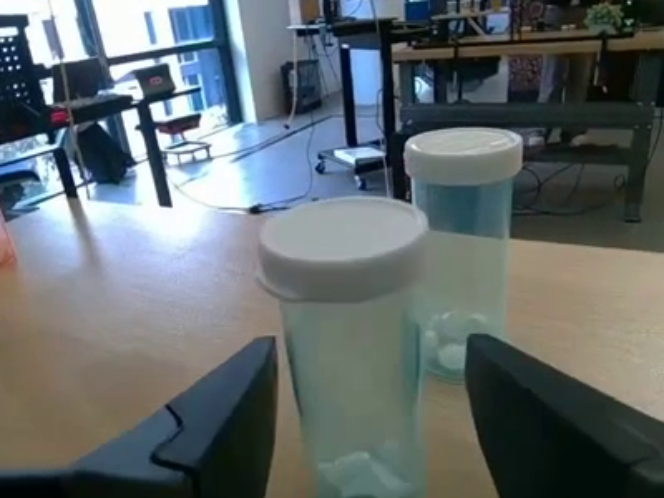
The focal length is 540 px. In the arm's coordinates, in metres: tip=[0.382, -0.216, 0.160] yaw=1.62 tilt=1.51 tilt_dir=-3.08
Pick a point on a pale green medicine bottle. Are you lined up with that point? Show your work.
Pale green medicine bottle: pixel (344, 379)
Going straight down, the gripper lands at: (390, 453)
Error right in the picture ≈ -0.006 m
Error up in the picture ≈ -0.023 m (measured parallel to the ground, though from here the point appears above the landing spot)
Picture right, in the arm's axes = (cos(yaw), sin(yaw)) = (cos(1.62), sin(1.62)) = (-0.049, 0.999)
Picture up, in the arm's axes = (-sin(yaw), cos(yaw)) = (-0.999, -0.049)
Move = error right × picture right + error up × picture up = -0.006 × (-0.049, 0.999) + (-0.023) × (-0.999, -0.049) = (0.023, -0.005) m
Target = tip + move = (0.382, -0.216) + (0.023, -0.005) = (0.405, -0.221) m
Length of the move = √(0.023² + (-0.005)²) = 0.024 m
Lined up (within 0.02 m)? 0.024 ≥ 0.02, so no
